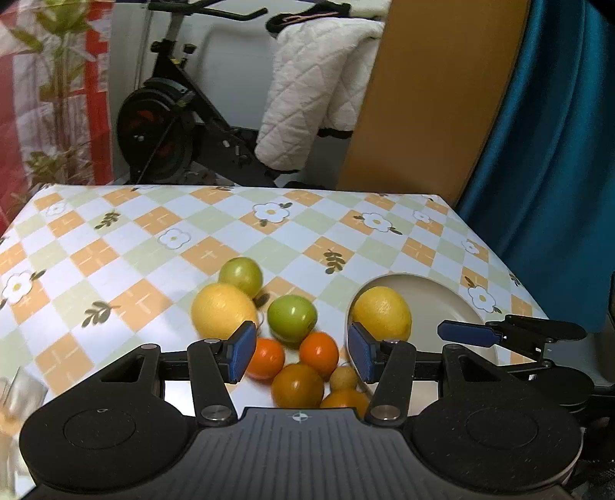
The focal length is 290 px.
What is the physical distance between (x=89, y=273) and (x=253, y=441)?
334 millimetres

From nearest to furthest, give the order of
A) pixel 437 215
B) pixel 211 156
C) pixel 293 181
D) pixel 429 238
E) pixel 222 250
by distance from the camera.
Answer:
pixel 222 250 → pixel 429 238 → pixel 437 215 → pixel 211 156 → pixel 293 181

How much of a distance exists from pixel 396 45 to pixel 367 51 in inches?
8.73

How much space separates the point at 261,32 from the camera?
37.19 inches

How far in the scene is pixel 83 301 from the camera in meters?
0.25

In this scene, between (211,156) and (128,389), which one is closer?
(128,389)

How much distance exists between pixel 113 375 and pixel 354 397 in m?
0.18

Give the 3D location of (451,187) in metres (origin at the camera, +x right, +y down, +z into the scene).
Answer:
(0.378, -0.186, 0.641)

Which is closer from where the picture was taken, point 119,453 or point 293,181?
point 119,453

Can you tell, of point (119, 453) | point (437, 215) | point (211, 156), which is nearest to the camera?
point (119, 453)

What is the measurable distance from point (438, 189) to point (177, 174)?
1056 millimetres

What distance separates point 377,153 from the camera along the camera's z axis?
64.1 cm

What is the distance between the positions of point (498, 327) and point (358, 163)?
0.56 meters

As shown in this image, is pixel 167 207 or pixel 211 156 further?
pixel 211 156

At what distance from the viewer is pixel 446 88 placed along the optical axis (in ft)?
1.62

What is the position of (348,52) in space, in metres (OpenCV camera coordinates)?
(0.125, -0.552, 0.609)

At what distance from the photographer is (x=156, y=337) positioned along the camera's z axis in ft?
0.81

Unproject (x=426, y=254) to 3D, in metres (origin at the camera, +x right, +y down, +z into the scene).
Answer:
(0.203, -0.010, 0.438)

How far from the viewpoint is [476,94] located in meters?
0.48

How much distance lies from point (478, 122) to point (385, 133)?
23.2 centimetres

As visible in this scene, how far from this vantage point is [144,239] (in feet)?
1.11

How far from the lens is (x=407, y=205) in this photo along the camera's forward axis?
0.56 meters

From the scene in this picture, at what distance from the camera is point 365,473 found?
0.132 feet
